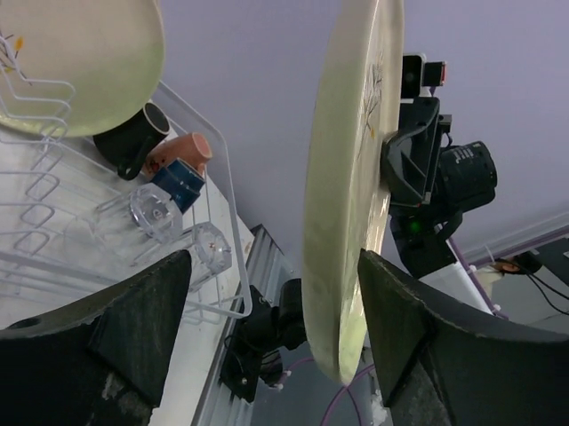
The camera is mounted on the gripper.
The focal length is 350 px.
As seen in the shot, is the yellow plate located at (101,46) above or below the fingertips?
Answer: Above
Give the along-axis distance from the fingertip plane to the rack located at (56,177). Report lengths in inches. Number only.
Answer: 8.3
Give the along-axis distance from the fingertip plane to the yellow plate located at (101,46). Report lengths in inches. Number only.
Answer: 11.5
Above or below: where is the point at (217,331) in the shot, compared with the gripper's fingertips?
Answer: Below
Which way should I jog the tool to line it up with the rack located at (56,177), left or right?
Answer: left
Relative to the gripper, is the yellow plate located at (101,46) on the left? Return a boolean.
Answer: True
